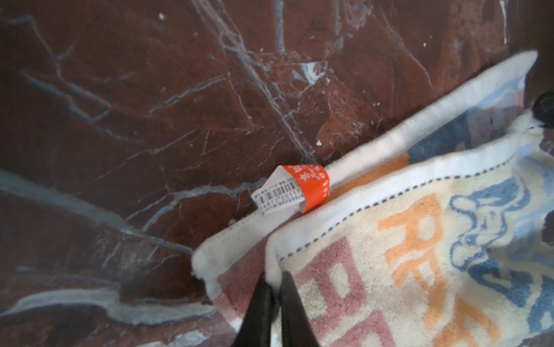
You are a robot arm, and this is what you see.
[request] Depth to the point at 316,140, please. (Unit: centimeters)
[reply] I'd say 10.2 cm.
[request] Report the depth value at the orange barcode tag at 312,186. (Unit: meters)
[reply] Approximately 0.090 m.
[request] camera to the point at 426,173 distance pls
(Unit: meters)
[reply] 0.110 m.
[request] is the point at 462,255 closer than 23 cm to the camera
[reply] yes
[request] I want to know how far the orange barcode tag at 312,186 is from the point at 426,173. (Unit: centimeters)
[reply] roughly 7.2 cm
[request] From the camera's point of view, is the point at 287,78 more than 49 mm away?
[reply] yes
